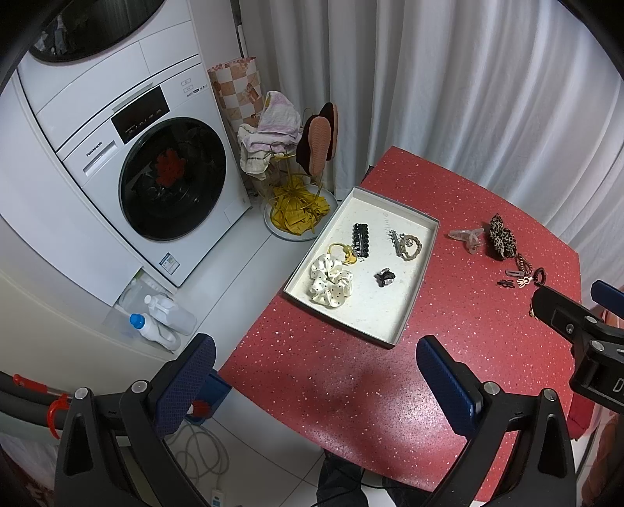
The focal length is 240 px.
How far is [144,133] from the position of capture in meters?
0.543

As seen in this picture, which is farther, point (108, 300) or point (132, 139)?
point (108, 300)

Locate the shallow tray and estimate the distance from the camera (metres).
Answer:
[394,339], 0.380 metres

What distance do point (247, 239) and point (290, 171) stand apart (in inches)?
16.95

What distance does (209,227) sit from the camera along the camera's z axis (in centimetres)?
105.3

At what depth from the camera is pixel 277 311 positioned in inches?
16.64

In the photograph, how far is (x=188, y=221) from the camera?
915 mm

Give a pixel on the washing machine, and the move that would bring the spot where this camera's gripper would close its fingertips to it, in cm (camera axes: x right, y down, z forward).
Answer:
(156, 175), offset (-55.2, -35.3, 53.5)

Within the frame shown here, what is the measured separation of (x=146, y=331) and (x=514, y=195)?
1.492 meters

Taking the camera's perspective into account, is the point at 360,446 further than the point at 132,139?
No

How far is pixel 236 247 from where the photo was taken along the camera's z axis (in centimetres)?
118.7

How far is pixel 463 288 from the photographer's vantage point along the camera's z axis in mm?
418

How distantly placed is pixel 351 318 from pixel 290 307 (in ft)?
0.357

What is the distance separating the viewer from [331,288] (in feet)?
1.273

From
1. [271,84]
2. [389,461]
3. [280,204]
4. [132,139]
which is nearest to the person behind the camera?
[389,461]

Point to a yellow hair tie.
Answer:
[346, 250]

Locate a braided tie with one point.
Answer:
(407, 245)

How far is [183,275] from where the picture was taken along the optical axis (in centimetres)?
104.3

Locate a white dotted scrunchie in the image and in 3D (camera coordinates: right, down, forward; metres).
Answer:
[331, 284], at (0.029, 0.030, 0.408)

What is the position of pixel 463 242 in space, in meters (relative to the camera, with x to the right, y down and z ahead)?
(0.338, -0.055, 0.471)

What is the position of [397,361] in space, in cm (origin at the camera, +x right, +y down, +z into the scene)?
(14.0, 15.8, 36.5)

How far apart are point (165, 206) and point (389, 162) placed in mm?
796
